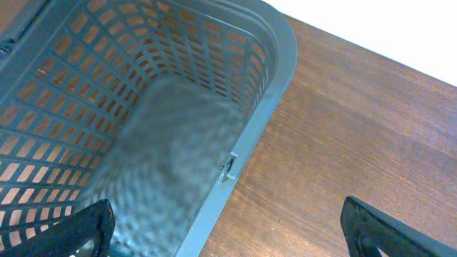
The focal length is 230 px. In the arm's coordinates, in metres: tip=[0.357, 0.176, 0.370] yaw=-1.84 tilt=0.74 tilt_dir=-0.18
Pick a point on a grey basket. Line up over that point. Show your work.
Grey basket: at (186, 61)
Spot straight below the gripper: (243, 198)
Gap right in the picture ≈ -0.099 m
Gap up in the picture ≈ 0.237 m
Picture right, in the arm's axes = (cos(yaw), sin(yaw)) = (cos(-1.84), sin(-1.84)) = (-0.266, -0.964)
Picture up, in the arm's axes = (-sin(yaw), cos(yaw)) = (0.964, -0.266)
Move = gap right · picture right + gap up · picture up = -0.099 · (-0.266, -0.964) + 0.237 · (0.964, -0.266) = (0.255, 0.032) m
Target = tip + move = (0.357, 0.176) + (0.255, 0.032) = (0.612, 0.208) m
Length of the move = √(0.255² + 0.032²) = 0.257 m
Already lined up (within 0.02 m)? 0.257 ≥ 0.02, so no
